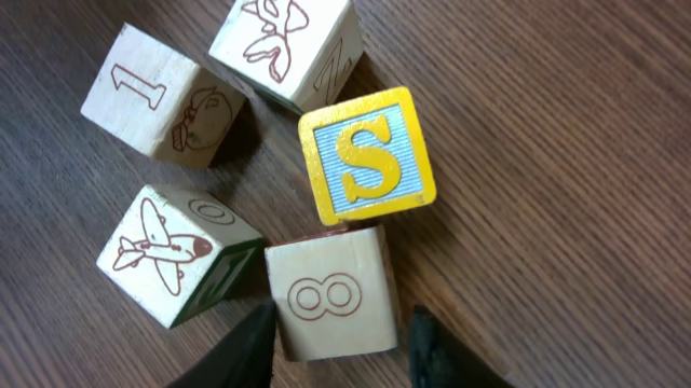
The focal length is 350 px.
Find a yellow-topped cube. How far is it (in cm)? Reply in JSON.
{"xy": [361, 135], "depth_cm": 8.8}
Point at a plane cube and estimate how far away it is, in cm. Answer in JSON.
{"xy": [180, 251], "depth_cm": 9.6}
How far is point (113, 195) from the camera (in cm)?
13.5
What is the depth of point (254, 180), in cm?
12.5
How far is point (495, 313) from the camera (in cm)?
11.0
